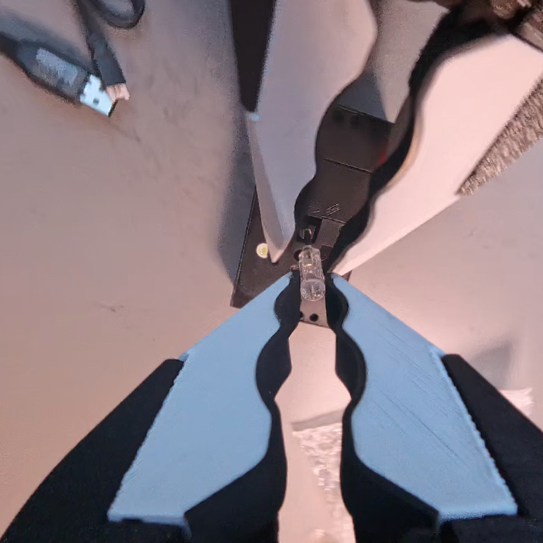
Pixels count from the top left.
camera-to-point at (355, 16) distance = 10.2 cm
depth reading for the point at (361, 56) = 10.8 cm
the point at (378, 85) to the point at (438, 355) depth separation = 11.0 cm
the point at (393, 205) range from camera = 13.2 cm
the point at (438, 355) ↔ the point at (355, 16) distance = 8.2 cm
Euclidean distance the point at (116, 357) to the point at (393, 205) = 19.5 cm
